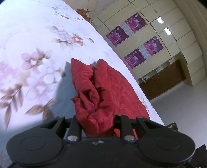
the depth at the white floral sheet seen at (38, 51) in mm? 160 millimeters.
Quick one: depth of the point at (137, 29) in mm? 2004 millimeters.
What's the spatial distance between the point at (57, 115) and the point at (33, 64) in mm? 104 millimeters.
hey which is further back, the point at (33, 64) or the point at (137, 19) The point at (137, 19).
